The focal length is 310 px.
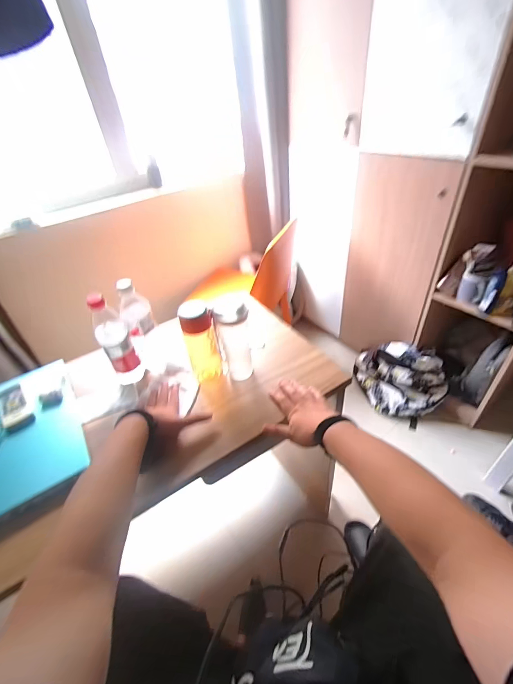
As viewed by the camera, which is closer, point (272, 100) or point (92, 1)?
point (92, 1)

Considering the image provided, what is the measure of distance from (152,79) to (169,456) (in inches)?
64.39

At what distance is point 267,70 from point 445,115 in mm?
855

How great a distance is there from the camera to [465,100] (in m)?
0.936

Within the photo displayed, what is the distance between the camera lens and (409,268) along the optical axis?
131.6 centimetres

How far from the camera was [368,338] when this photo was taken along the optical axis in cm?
166.0

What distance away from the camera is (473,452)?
4.291ft

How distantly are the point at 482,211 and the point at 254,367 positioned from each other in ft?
3.285

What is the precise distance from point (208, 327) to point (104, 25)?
4.581 feet

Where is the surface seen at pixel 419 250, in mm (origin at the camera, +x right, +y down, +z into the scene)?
(650, -363, 1249)

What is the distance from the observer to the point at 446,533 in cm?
30.9

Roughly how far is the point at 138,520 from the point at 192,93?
189.6 centimetres

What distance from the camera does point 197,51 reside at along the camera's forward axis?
1.437 meters

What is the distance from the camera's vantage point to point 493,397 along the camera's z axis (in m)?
1.291

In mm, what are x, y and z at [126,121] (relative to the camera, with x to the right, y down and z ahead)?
(-580, -985, 1397)

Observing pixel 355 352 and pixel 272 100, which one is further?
pixel 355 352

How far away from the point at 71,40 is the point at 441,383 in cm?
199.0

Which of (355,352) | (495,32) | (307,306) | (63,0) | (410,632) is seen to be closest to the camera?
(410,632)

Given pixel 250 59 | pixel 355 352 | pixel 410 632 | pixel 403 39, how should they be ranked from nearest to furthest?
pixel 410 632
pixel 403 39
pixel 250 59
pixel 355 352

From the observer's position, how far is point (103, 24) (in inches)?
47.52

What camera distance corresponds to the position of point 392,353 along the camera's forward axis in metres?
1.399

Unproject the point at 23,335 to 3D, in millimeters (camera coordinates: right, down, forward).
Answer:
(-1007, -29, 1356)

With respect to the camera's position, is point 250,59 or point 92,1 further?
point 250,59
